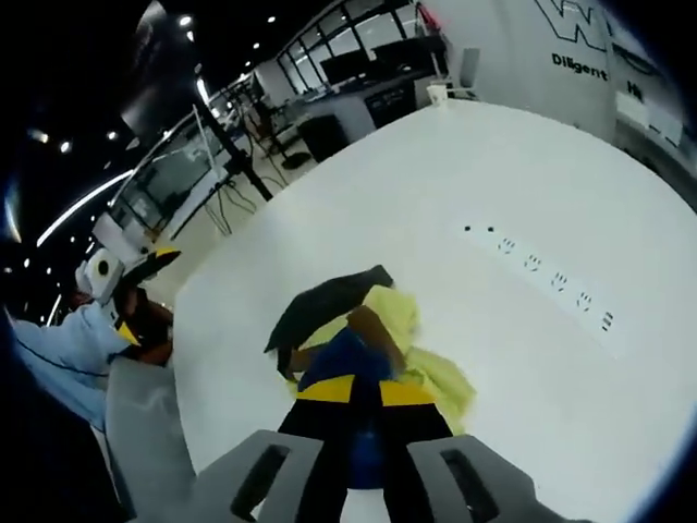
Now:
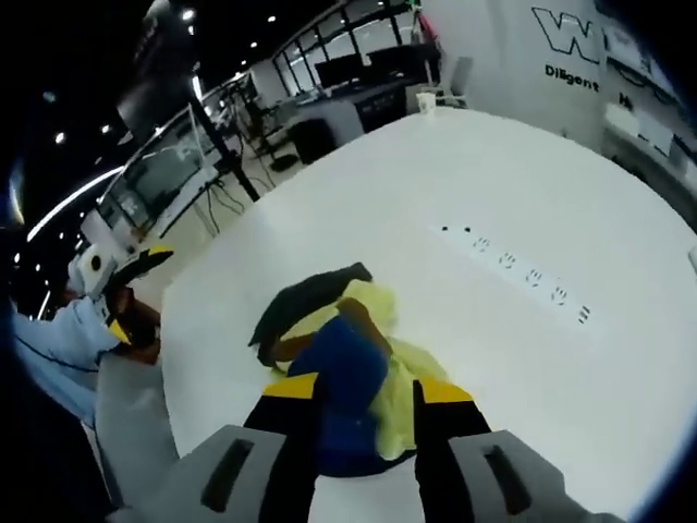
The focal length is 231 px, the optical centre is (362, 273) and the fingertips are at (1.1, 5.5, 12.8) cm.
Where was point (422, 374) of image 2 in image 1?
[446, 387]
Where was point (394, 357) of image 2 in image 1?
[418, 369]
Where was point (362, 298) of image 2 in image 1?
[381, 304]
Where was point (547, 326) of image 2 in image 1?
[570, 334]
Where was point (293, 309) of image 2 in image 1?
[311, 316]
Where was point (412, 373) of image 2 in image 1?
[436, 385]
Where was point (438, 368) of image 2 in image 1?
[463, 382]
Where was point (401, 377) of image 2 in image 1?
[425, 389]
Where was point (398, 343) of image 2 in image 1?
[421, 353]
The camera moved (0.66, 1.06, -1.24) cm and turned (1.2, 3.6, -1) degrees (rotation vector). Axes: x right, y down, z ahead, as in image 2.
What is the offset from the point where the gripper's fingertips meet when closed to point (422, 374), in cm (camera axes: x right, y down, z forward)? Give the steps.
Match in image 1: (446, 387)
Lens distortion: too large to triangulate
Depth ≈ 19.7 cm
Right of the camera ≈ 5.6 cm
Down from the camera ≈ 9.5 cm
From the fingertips = (right, down, depth) − fingertips = (5.6, 9.5, 19.7) − (1.1, 5.5, 12.8) = (4.5, 4.0, 6.9) cm
Between the fingers? no
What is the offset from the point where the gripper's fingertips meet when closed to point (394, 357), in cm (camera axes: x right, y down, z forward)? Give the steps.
Match in image 1: (418, 369)
Lens distortion: too large to triangulate
Depth ≈ 21.5 cm
Right of the camera ≈ 3.2 cm
Down from the camera ≈ 8.4 cm
From the fingertips = (right, down, depth) − fingertips = (3.2, 8.4, 21.5) − (1.1, 5.5, 12.8) = (2.1, 2.9, 8.7) cm
Between the fingers? no
